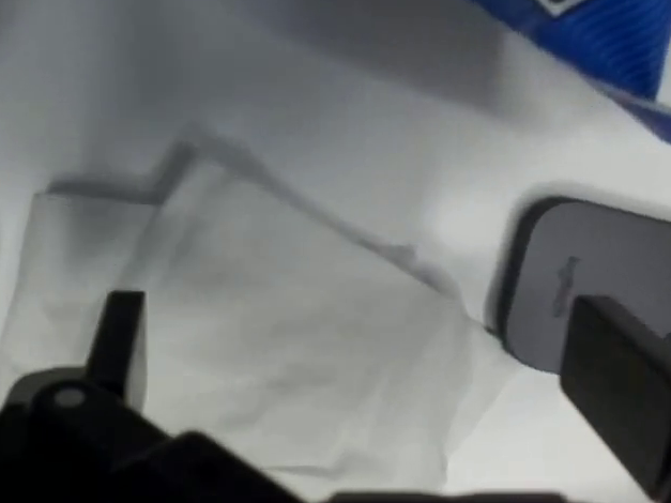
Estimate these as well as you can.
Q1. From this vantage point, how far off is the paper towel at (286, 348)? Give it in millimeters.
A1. The depth is 212 millimeters.

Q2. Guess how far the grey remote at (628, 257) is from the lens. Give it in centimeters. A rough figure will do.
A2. 22 centimeters.

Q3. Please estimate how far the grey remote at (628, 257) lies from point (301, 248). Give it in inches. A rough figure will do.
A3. Approximately 3 inches.

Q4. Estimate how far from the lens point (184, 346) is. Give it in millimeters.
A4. About 206 millimeters.

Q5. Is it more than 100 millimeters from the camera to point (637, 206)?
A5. yes

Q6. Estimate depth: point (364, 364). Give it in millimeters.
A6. 216 millimeters, roughly.

